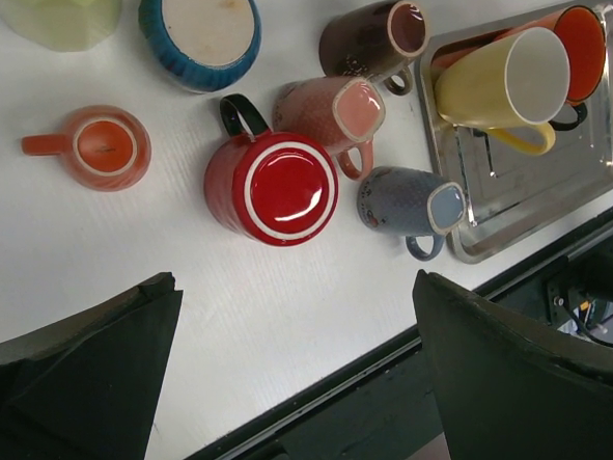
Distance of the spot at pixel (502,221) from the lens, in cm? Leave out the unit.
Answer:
51
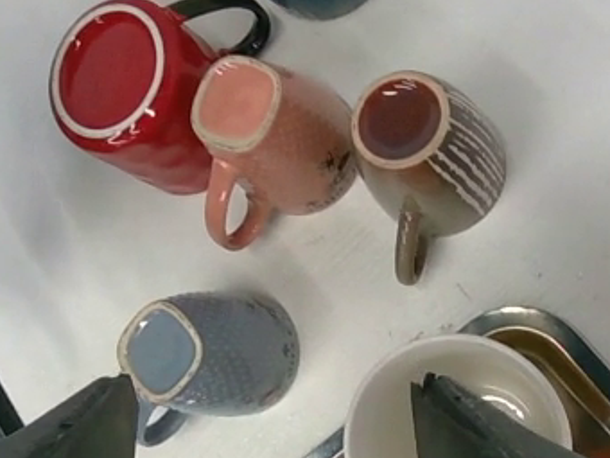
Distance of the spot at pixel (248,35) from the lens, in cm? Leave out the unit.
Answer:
42
